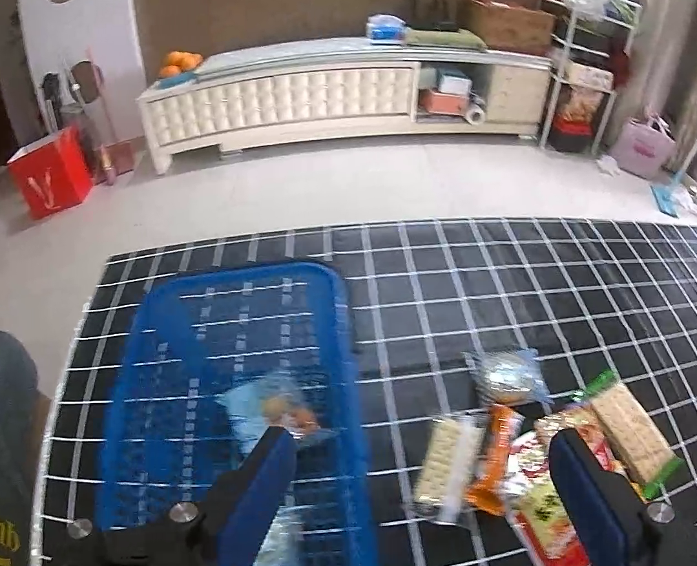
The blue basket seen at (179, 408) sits 12.9 in from the camera.
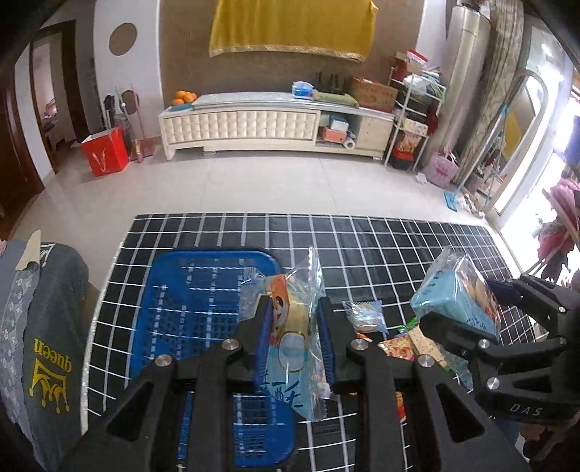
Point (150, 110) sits 54.0 in from the camera.
